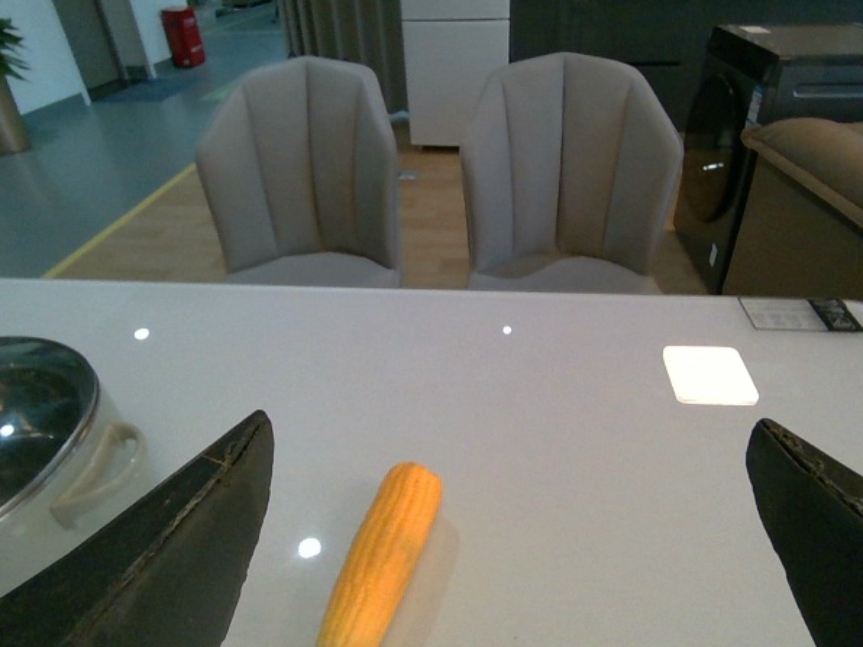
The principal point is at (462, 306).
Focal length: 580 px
<question>Give the vector from the gripper fingertips to the corn in inches, in the camera frame with x right, y down, z forward.</question>
<answer>(-2.4, 5.9, 12.5)</answer>
